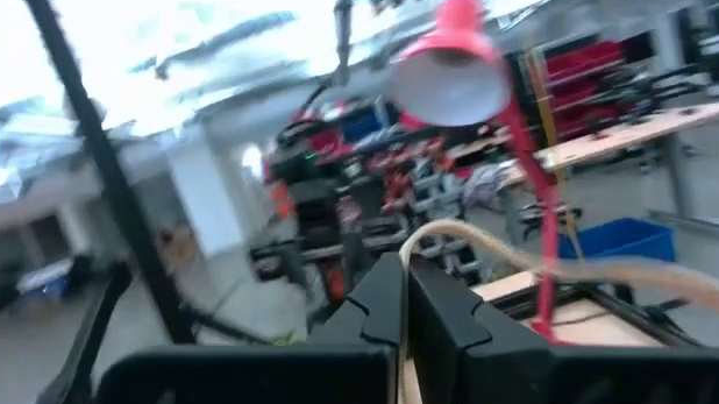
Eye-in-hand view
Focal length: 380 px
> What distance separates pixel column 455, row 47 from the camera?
0.4 m
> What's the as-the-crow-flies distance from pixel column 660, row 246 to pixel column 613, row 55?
2.9 m
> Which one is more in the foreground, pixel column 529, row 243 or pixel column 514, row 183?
pixel column 514, row 183
